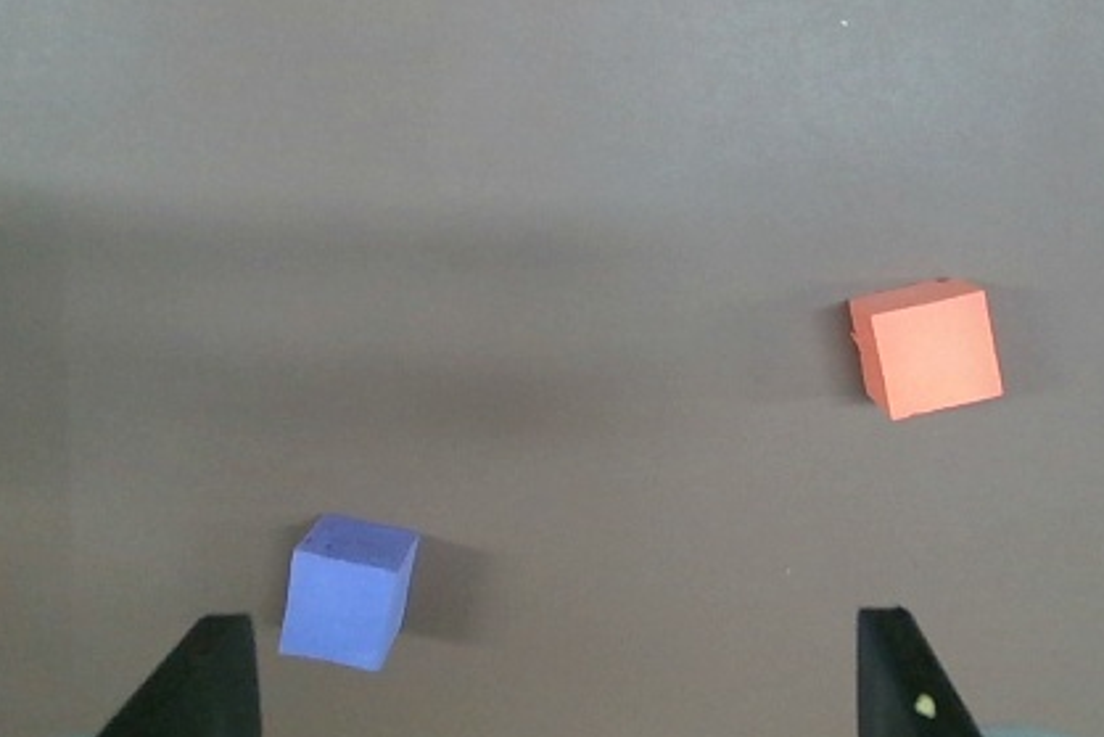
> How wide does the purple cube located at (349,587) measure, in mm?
66 mm
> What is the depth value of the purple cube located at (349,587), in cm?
56.6 cm
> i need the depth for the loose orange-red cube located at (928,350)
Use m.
0.540 m
